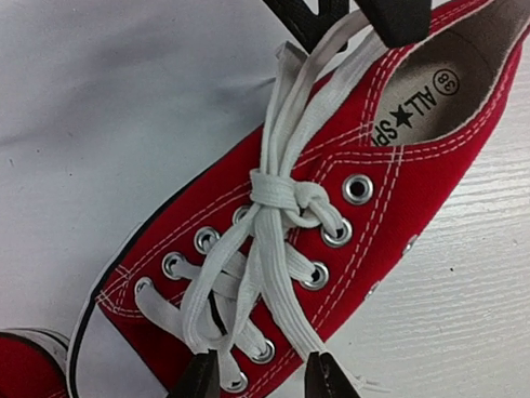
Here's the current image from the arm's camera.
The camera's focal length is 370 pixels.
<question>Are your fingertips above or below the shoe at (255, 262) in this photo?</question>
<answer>below</answer>
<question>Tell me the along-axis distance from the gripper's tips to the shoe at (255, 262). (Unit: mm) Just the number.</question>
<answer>29</answer>
